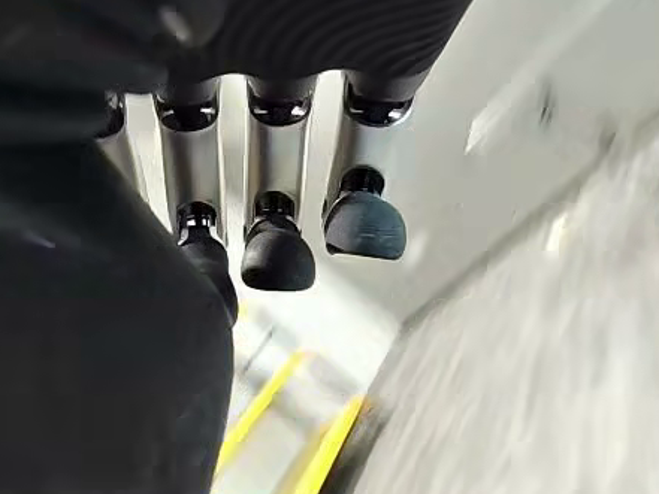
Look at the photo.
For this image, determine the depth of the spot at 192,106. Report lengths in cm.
13.0cm
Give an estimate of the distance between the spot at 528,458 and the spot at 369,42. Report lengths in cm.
113.4cm
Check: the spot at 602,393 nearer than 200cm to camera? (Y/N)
Y
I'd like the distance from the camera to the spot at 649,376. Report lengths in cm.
100.6cm
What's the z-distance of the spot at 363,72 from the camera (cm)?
9.5cm
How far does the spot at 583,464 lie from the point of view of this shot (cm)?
93.2cm
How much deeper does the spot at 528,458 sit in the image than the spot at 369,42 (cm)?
94.4cm
